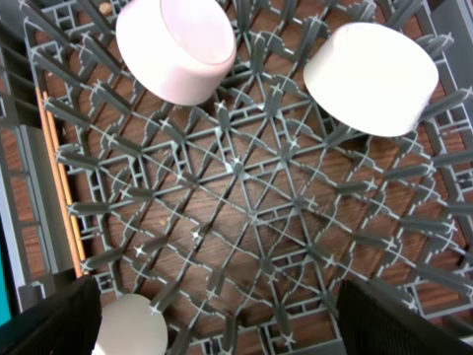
**What's the approach-axis offset to the cup near x=371, y=72 from the fingertips? Answer in mm.**
The forward offset of the cup near x=371, y=72 from the gripper's fingertips along the gripper's pointing direction is 204 millimeters.

**Q: how far are the fingertips from the grey dish rack near x=12, y=59? Answer in mm.**
The straight-line distance between the gripper tips and the grey dish rack near x=12, y=59 is 394 millimeters.

**Is the cup near x=371, y=72 to your left, gripper-wise?**
No

**To aim straight at the cup near x=371, y=72, how far up or down in the tool frame should the gripper travel? Answer in mm.**
Measured in the wrist cam image, the cup near x=371, y=72's vertical distance from the end effector's aim line is 40 millimeters up.

